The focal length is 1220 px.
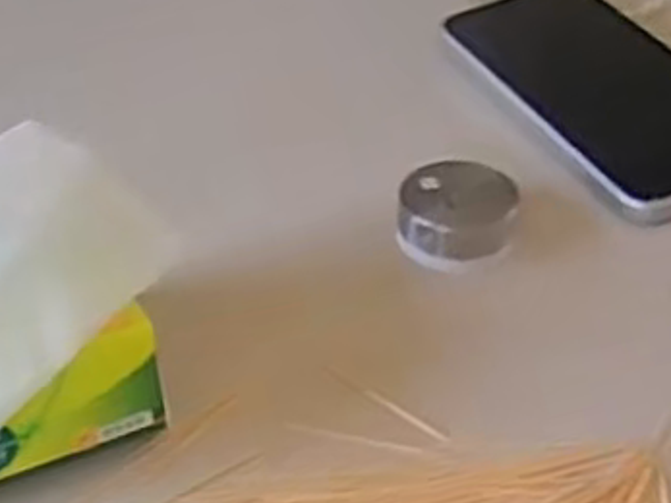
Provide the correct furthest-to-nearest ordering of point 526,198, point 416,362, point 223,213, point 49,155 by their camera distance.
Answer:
point 223,213 → point 526,198 → point 416,362 → point 49,155

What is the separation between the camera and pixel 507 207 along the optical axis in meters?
0.482

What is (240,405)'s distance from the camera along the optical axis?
1.382ft

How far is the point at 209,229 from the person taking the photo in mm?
621

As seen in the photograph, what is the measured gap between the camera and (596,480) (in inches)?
15.69

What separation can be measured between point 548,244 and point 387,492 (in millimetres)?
167

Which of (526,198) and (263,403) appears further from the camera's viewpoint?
(526,198)

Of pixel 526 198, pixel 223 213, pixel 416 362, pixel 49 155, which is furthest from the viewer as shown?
pixel 223 213

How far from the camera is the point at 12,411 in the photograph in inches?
14.24

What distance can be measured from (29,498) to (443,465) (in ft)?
0.443

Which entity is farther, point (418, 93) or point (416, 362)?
point (418, 93)

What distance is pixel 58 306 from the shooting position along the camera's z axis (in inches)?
14.43

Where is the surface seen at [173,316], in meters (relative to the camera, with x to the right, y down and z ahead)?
(-0.070, 0.028, 0.519)

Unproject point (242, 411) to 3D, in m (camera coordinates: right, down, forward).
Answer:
(-0.032, 0.055, 0.419)

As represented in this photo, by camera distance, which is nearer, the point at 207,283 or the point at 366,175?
the point at 207,283

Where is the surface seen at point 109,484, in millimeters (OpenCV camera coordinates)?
(-74, 77, 397)

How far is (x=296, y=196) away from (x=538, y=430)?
0.251 meters

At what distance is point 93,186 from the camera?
1.336ft

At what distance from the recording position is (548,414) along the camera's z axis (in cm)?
43.0

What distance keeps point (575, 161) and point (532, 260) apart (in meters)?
0.046

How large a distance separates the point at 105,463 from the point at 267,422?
5.6 cm

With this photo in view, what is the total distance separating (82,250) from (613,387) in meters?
0.189

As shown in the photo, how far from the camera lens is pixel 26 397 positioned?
0.363 metres
